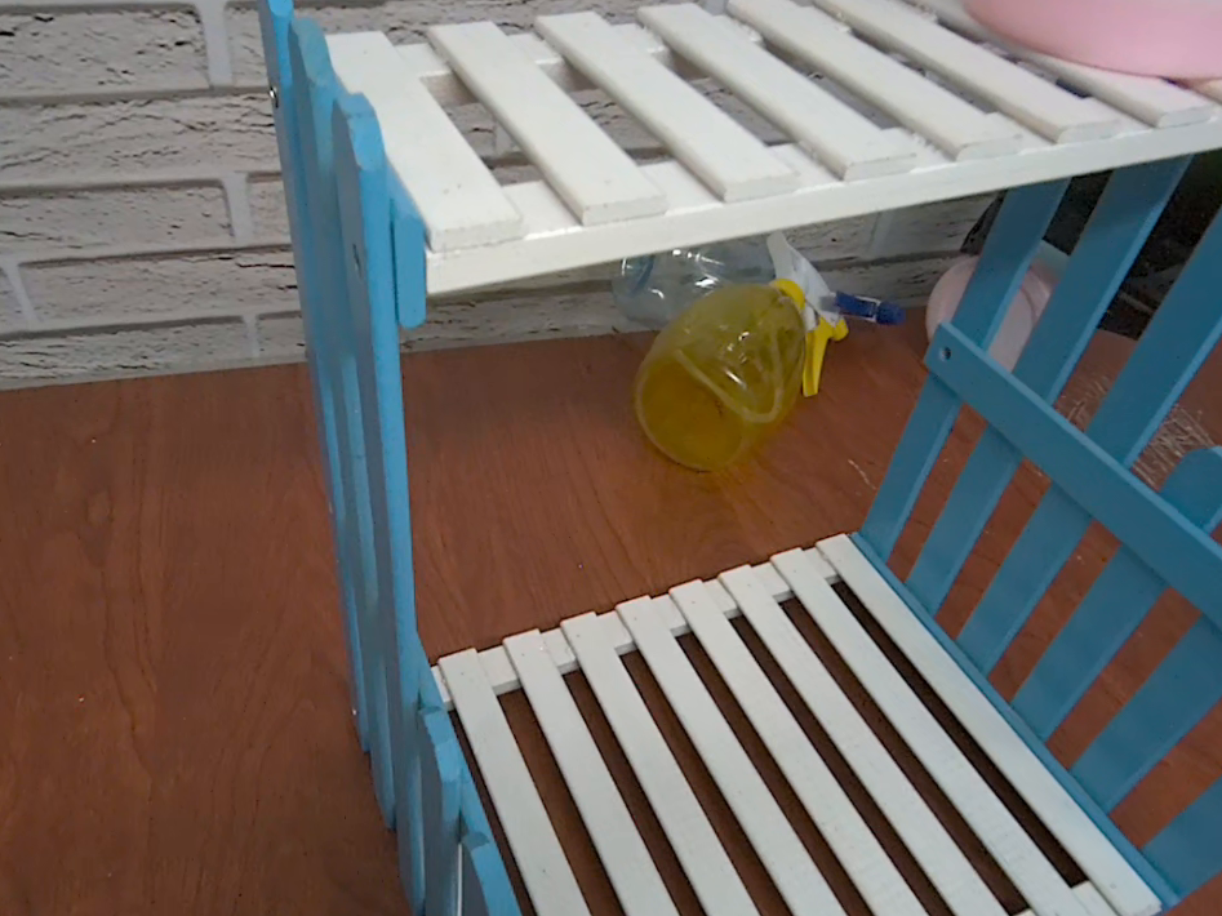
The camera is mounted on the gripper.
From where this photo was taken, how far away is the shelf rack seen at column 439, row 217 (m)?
0.163 meters
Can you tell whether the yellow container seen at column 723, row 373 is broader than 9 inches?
No
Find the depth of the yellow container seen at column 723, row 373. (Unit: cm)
51.4 centimeters
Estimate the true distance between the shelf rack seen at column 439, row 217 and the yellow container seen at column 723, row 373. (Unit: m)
0.379 meters
